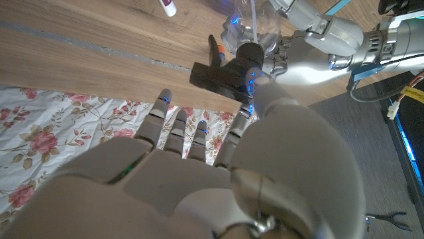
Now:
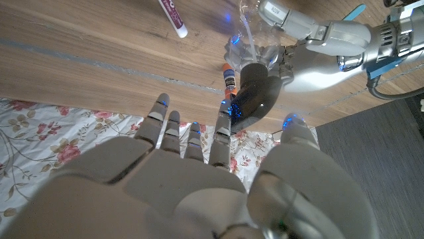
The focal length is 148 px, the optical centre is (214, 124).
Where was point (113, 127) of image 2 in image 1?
[93, 112]
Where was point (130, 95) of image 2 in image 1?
[110, 77]
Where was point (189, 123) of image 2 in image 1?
[176, 107]
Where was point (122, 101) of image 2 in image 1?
[101, 84]
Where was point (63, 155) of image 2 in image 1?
[37, 143]
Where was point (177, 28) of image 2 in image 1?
[165, 5]
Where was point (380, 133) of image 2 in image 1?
[350, 114]
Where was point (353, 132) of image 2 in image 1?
[328, 113]
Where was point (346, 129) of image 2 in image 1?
[322, 110]
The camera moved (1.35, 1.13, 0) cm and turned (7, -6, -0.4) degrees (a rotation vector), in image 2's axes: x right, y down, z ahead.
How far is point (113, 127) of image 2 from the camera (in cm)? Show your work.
In image 1: (93, 112)
Lens distortion: small
With the camera's turn undone = (93, 112) rotated by (-7, 6, 0.4) degrees = (117, 130)
Parallax in x = 117 - 113 = 4 px, too small to triangulate
Estimated depth ≈ 53.5 cm
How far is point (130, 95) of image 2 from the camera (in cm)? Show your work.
In image 1: (110, 77)
Lens distortion: small
With the camera's turn undone = (110, 77) rotated by (-7, 6, 0.4) degrees = (134, 98)
Parallax in x = 134 - 130 = 4 px, too small to triangulate
Estimated depth ≈ 45.0 cm
